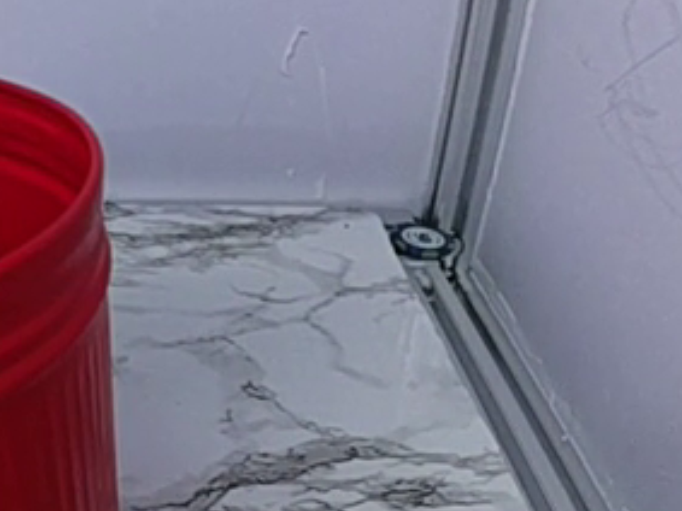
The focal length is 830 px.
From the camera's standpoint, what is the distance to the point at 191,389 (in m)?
0.326

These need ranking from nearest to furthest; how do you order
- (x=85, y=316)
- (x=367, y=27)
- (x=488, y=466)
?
(x=85, y=316) < (x=488, y=466) < (x=367, y=27)

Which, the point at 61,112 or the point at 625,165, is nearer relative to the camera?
the point at 61,112

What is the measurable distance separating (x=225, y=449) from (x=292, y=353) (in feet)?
0.226

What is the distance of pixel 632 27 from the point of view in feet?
1.180

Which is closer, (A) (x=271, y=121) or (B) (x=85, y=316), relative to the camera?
(B) (x=85, y=316)

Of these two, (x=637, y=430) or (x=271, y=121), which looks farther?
(x=271, y=121)

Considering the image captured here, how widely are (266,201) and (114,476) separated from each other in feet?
1.149

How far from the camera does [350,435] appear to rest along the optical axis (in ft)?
1.037

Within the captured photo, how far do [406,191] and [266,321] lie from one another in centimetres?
18.8

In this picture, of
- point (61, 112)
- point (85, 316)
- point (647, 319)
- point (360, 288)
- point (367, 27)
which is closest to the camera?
point (85, 316)

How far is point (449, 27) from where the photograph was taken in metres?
0.486

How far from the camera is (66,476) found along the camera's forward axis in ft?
0.455

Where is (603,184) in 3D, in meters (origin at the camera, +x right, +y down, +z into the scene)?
(0.127, -0.034, 0.387)

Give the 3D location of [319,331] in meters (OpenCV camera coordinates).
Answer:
(-0.010, 0.034, 0.375)

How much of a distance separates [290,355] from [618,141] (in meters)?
0.181

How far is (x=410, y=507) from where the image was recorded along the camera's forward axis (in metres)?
0.287

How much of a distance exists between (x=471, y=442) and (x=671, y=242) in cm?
11.9

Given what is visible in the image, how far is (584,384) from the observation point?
1.315 ft

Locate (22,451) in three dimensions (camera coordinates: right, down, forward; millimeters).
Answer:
(-51, 32, 124)

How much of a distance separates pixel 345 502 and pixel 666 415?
14.7 centimetres

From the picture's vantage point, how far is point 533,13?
453 mm

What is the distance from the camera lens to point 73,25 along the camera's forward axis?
43.6 cm
